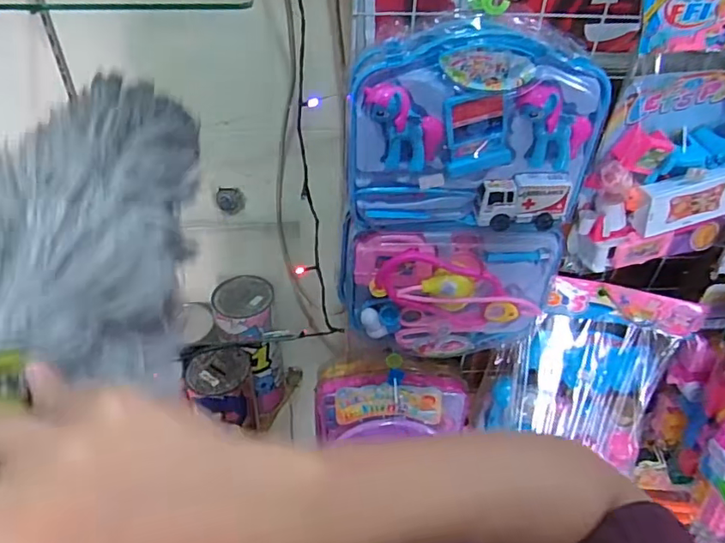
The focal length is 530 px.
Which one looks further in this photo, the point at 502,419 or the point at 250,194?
the point at 250,194

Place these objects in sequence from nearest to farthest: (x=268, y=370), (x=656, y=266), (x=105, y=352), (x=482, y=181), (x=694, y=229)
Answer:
(x=105, y=352) → (x=482, y=181) → (x=694, y=229) → (x=656, y=266) → (x=268, y=370)

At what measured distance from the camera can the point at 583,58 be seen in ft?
1.37

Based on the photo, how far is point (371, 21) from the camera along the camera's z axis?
0.50 metres

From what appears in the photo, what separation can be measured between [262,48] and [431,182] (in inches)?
15.27

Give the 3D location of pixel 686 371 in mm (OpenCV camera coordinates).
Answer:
(415, 126, 689)

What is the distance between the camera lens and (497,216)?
491 mm

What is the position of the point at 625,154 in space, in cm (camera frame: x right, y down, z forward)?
(23.8, -10.6, 47.6)

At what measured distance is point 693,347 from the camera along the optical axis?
66.6 cm

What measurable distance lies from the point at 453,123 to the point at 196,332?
0.64m

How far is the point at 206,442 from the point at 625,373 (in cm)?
63.9

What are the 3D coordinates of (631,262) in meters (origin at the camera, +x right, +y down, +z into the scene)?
(0.276, -0.010, 0.549)

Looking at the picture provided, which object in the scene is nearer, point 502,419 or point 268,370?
point 502,419

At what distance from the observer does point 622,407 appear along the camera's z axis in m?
0.71

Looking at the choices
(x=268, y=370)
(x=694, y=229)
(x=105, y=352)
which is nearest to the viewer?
(x=105, y=352)

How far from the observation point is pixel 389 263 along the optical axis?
1.749 ft

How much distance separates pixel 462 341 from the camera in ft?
2.03

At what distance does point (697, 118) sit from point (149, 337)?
50.6cm

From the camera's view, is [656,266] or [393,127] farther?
[656,266]

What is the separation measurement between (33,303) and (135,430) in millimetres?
95

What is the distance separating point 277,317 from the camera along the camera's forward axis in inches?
37.81

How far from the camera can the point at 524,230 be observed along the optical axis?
0.51 m

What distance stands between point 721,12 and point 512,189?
21.1 cm
